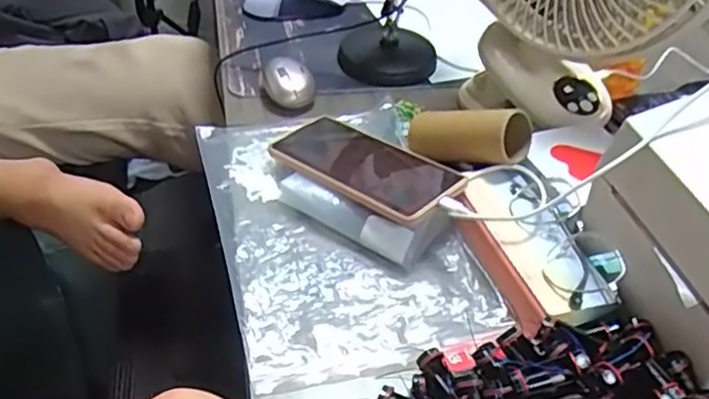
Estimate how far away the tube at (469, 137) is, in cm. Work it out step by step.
Edges: (406, 139), (532, 136)
Real size ≈ 10.8 cm
Apparent size = √((532 - 406)² + (139 - 136)²) = 126 px
Focal length ≈ 650 px
Depth = focal length · real size / apparent size = 650 · 10.8 / 126 = 55.7 cm
